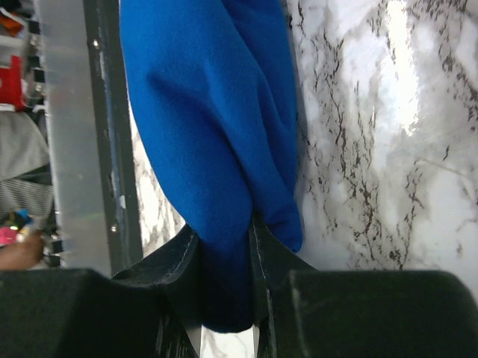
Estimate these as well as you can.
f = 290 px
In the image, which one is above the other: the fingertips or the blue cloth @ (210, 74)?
the blue cloth @ (210, 74)

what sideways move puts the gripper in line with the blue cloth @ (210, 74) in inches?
0.2 inches left

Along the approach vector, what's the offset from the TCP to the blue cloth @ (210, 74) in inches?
about 0.7 inches

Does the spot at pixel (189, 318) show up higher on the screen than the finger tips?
no

